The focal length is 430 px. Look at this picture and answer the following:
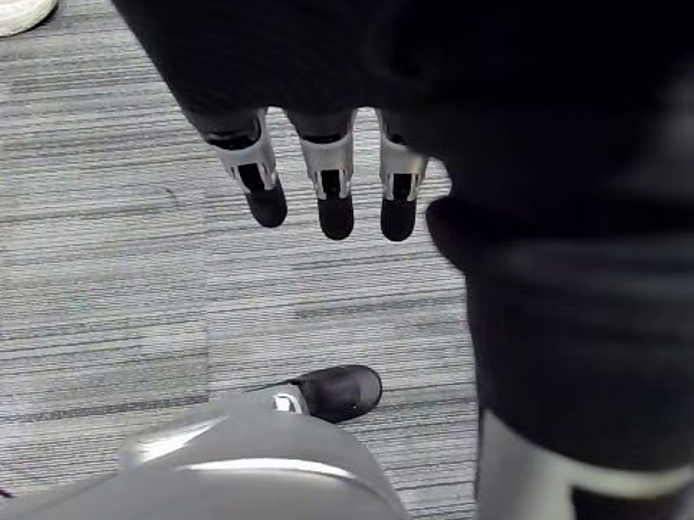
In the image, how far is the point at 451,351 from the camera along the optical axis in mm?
543

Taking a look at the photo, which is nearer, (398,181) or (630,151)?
(630,151)

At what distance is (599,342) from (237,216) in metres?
0.584

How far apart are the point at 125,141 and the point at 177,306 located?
0.266m

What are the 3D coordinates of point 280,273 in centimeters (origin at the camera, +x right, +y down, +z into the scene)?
(-8.9, 1.9, 58.2)

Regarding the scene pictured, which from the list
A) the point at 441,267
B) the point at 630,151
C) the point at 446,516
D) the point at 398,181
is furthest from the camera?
the point at 441,267

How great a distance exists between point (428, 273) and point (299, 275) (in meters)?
0.173

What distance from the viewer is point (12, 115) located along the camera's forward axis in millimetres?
665

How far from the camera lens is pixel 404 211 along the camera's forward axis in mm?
180

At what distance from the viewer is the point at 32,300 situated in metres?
0.574

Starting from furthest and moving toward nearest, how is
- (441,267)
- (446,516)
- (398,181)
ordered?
(441,267) > (446,516) > (398,181)

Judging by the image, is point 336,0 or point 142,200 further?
point 142,200

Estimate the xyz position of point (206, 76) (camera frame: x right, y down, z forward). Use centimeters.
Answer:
(-2.4, -3.1, 7.7)

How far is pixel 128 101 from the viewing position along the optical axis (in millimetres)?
673

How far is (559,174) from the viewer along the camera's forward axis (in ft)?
0.190

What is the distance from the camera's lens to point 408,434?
0.506 m

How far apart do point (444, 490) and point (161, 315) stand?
0.414m

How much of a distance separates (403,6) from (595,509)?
8.8 centimetres

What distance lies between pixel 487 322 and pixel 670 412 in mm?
32

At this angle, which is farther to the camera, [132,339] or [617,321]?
[132,339]

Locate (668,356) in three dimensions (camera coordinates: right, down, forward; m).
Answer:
(0.047, 0.014, 0.062)

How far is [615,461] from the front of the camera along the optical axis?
0.071m

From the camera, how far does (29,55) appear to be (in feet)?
2.291
